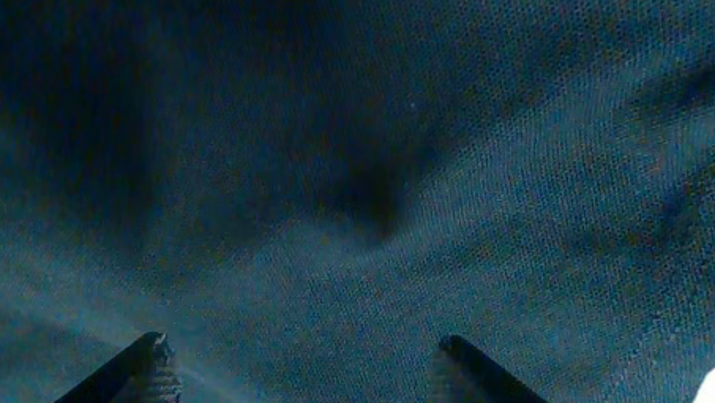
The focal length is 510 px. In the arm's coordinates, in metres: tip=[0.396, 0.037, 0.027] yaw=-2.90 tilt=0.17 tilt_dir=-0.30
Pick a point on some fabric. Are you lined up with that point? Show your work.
Fabric: at (303, 128)
Where the gripper would land: (323, 267)
Gap right in the image ≈ -0.005 m
Gap up in the image ≈ 0.036 m
Image right, in the arm's axes = (cos(yaw), sin(yaw)) = (cos(-2.90), sin(-2.90)) = (-0.971, -0.239)
Image up, in the arm's axes = (-sin(yaw), cos(yaw)) = (0.239, -0.971)
Move = gap right × image right + gap up × image up = -0.005 × (-0.971, -0.239) + 0.036 × (0.239, -0.971) = (0.013, -0.034) m
New position = tip + move = (0.396, 0.037) + (0.013, -0.034) = (0.409, 0.003) m
Distance to move = √(0.013² + (-0.034)²) = 0.036 m
Lined up (within 0.02 m)? 0.036 ≥ 0.02, so no
